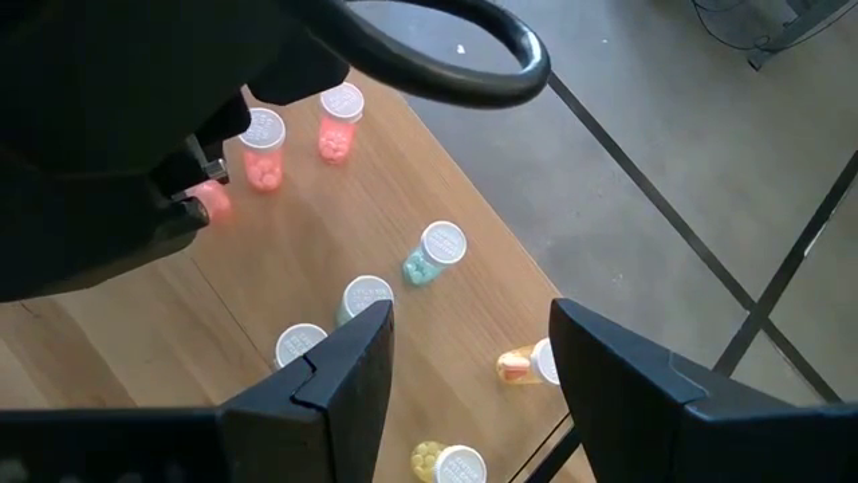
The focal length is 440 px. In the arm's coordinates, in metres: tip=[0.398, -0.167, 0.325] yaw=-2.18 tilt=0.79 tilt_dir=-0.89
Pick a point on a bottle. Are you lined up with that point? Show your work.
Bottle: pixel (439, 252)
Where the gripper would land if it went straight down: (374, 378)
Offset right in the picture ≈ 0.025 m
Offset up in the picture ≈ 0.066 m
Picture right, in the arm's axes = (cos(yaw), sin(yaw)) = (cos(-2.18), sin(-2.18)) = (-0.572, -0.820)
Picture up, in the arm's axes = (-sin(yaw), cos(yaw)) = (0.820, -0.572)
Move = offset right * picture right + offset up * picture up = 0.025 * (-0.572, -0.820) + 0.066 * (0.820, -0.572) = (0.040, -0.058) m
Goal = tip + move = (0.398, -0.167) + (0.040, -0.058) = (0.438, -0.225) m
Length of the move = sqrt(0.040^2 + (-0.058)^2) = 0.070 m
Lined up (within 0.02 m)? 0.070 >= 0.02, so no
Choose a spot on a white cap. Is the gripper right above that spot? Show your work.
White cap: pixel (341, 98)
Where the gripper would land if it went straight down: (374, 378)
Offset right in the picture ≈ -0.039 m
Offset up in the picture ≈ 0.158 m
Picture right, in the arm's axes = (cos(yaw), sin(yaw)) = (cos(-2.18), sin(-2.18)) = (-0.572, -0.820)
Picture up, in the arm's axes = (-sin(yaw), cos(yaw)) = (0.820, -0.572)
Move = offset right * picture right + offset up * picture up = -0.039 * (-0.572, -0.820) + 0.158 * (0.820, -0.572) = (0.152, -0.058) m
Goal = tip + move = (0.398, -0.167) + (0.152, -0.058) = (0.550, -0.225) m
Length of the move = sqrt(0.152^2 + (-0.058)^2) = 0.163 m
Lined up (within 0.02 m)? 0.163 >= 0.02, so no
